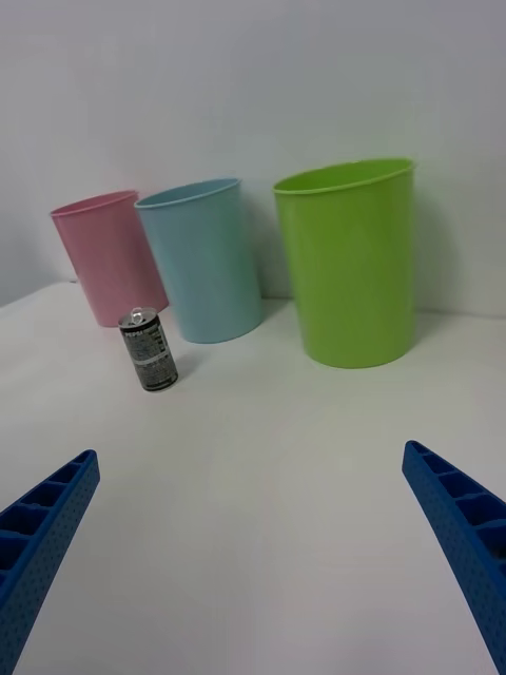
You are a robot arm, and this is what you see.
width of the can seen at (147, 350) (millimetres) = 50
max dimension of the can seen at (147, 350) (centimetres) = 11
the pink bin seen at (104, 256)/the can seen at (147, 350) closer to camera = can
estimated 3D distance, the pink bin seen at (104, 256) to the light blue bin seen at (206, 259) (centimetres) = 24
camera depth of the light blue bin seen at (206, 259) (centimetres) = 59
